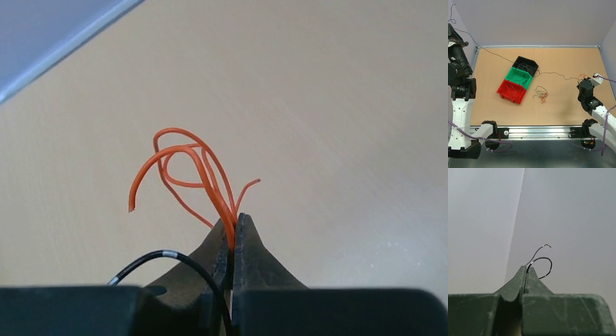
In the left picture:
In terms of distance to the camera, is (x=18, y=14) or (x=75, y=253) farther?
(x=18, y=14)

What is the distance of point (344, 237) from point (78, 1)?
0.486 meters

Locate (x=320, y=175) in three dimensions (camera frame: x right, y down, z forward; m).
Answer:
(0.085, 0.006, 0.309)

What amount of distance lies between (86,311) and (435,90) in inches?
13.61

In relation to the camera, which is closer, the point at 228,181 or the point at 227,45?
the point at 228,181

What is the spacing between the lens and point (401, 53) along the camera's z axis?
331 mm

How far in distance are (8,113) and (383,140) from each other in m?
0.501

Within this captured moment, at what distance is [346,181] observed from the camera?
0.978 ft

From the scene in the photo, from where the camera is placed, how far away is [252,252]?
0.327 feet

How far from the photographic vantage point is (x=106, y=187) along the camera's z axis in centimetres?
39.5

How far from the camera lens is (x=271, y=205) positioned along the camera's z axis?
12.39 inches

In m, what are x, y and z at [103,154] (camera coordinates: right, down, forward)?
(-0.138, -0.015, 0.420)

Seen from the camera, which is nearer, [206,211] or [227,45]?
[206,211]

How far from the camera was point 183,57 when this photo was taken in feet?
1.448

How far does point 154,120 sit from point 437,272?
0.315 metres

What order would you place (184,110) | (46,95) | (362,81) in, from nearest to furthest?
(362,81)
(184,110)
(46,95)

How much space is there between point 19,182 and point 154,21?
0.887ft

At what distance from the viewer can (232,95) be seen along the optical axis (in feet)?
1.268

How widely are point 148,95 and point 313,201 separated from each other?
24.2cm

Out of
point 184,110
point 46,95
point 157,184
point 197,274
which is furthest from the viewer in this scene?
point 46,95

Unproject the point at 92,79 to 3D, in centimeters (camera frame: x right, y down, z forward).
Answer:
(-17.5, -11.7, 48.9)

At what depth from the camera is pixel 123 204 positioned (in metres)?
0.376

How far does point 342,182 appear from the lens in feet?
0.980
